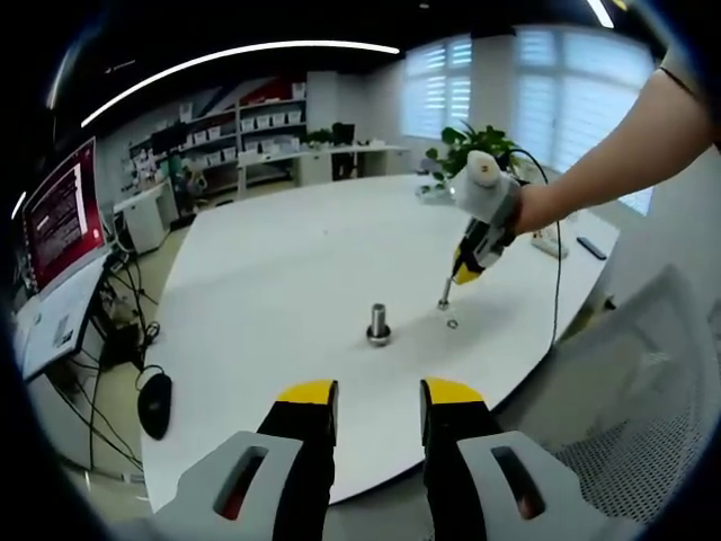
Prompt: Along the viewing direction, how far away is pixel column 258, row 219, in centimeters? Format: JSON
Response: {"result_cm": 75.9}

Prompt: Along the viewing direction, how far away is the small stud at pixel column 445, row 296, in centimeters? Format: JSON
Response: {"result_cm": 40.0}

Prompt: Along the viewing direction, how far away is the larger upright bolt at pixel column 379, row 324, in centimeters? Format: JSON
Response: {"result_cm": 32.9}

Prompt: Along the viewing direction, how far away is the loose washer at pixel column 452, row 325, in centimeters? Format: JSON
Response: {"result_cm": 37.9}

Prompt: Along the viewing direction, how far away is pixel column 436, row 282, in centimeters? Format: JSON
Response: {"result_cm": 47.7}

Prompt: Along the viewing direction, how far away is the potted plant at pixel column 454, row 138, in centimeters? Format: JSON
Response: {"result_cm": 83.5}

